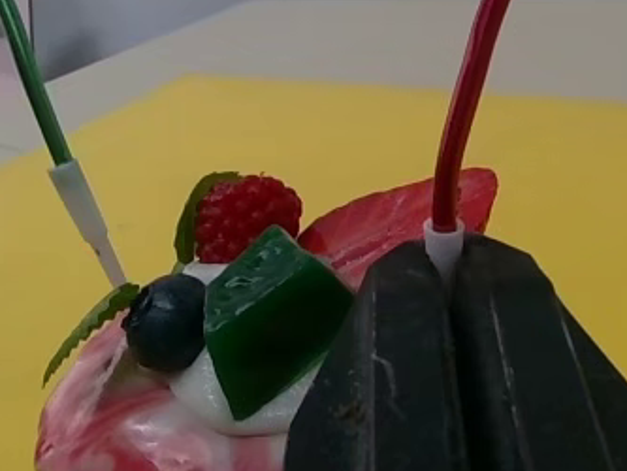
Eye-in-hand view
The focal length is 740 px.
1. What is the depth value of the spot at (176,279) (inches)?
4.7 inches
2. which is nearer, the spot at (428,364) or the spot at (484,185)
the spot at (428,364)
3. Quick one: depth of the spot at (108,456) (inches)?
4.4 inches
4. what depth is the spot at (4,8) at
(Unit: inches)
4.9 inches
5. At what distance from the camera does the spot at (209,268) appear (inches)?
4.9 inches
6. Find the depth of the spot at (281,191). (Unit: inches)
5.2 inches
